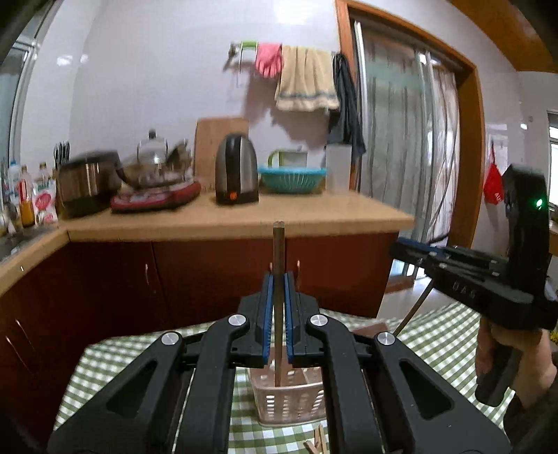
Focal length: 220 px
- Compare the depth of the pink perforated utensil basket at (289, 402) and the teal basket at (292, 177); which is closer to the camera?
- Closer: the pink perforated utensil basket
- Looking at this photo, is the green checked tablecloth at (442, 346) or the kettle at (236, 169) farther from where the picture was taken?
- The kettle is further.
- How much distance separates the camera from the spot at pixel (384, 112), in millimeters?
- The depth is 1272mm.
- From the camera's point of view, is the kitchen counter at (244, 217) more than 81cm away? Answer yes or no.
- no
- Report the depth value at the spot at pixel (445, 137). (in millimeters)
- Depth: 1376mm.
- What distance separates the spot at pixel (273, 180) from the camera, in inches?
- It's roughly 32.5in from the lens.
